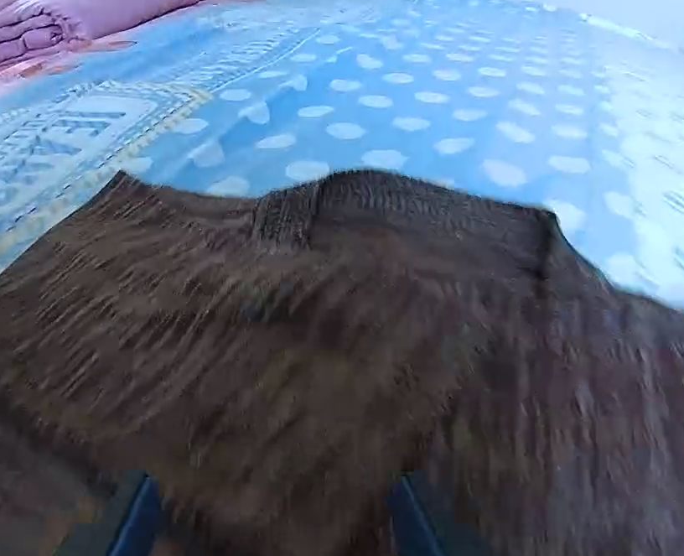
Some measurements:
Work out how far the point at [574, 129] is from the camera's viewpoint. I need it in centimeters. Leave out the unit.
40.1
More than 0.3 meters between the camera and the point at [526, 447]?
Nope.
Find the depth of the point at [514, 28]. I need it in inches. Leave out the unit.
29.9
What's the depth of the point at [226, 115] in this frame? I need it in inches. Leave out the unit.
17.0
